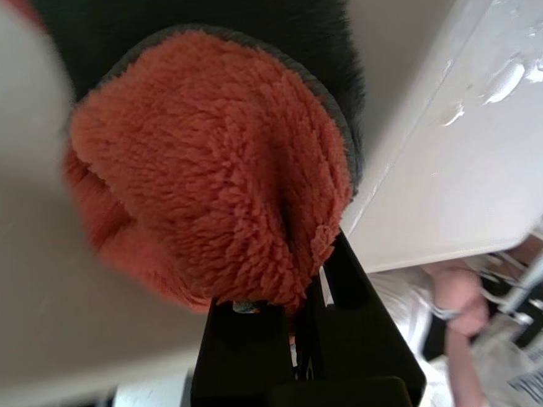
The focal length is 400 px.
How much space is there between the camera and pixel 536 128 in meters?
0.292

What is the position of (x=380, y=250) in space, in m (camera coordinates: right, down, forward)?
(0.077, 0.033, 0.289)

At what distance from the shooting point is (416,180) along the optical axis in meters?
0.263

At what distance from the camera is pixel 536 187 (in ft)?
1.134

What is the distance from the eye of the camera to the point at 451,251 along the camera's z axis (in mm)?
343

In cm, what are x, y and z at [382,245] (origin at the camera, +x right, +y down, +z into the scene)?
(7.8, 3.0, 28.8)

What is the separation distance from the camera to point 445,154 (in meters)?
0.259

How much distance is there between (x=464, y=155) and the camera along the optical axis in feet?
0.885

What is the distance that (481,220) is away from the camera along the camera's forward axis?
1.104ft

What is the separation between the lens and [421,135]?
9.36 inches

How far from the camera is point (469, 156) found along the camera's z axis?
0.896 feet
